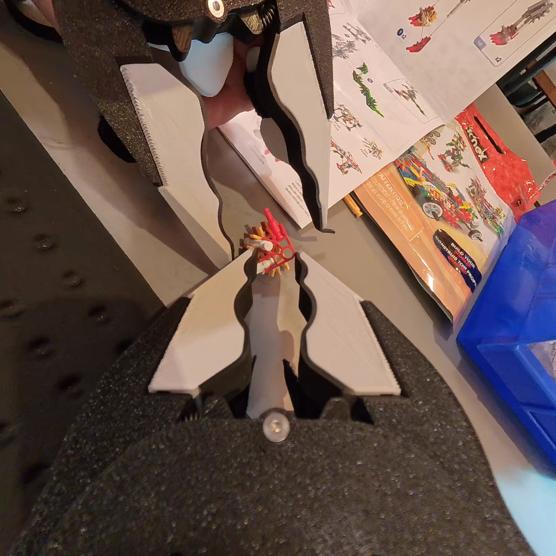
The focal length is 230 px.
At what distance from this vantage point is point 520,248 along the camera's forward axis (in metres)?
0.270

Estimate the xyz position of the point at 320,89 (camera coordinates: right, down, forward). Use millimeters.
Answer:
(22, -95, 118)

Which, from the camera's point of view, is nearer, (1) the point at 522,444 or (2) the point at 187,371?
(2) the point at 187,371

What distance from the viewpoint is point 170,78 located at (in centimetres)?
9.0

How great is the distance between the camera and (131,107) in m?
0.088

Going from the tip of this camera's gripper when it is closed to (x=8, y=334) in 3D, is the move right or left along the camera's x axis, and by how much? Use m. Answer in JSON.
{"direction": "left", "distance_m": 0.115}

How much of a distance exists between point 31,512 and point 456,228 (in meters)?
0.365

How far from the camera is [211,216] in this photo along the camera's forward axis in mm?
117

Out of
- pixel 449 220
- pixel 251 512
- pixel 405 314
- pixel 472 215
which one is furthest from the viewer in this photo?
pixel 472 215

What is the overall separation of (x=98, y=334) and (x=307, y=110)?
151 mm

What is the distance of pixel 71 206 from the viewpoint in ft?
0.408

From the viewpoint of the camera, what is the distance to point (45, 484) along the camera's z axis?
0.303 ft

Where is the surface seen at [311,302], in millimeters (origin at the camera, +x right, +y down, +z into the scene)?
(14, 10, 98)

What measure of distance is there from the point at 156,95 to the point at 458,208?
317 millimetres

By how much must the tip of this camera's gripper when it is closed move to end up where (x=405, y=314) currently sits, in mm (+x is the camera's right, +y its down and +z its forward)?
(114, 47, 57)

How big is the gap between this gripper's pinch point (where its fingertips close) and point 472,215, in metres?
0.272

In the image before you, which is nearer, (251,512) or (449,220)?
(251,512)

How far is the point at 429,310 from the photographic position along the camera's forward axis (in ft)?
0.726

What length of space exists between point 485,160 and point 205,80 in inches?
15.65

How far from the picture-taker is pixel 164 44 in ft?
0.307

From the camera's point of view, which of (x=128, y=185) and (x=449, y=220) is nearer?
(x=128, y=185)

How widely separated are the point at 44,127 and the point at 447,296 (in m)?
0.320

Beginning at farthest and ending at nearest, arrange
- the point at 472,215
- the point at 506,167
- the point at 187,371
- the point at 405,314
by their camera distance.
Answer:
the point at 506,167 → the point at 472,215 → the point at 405,314 → the point at 187,371

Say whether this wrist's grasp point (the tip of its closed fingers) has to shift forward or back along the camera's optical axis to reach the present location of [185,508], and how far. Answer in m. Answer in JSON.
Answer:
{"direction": "back", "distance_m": 0.112}

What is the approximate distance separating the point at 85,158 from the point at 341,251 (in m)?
0.191

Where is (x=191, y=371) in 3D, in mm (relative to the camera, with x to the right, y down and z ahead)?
(-25, 27, 67)

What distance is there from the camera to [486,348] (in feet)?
0.606
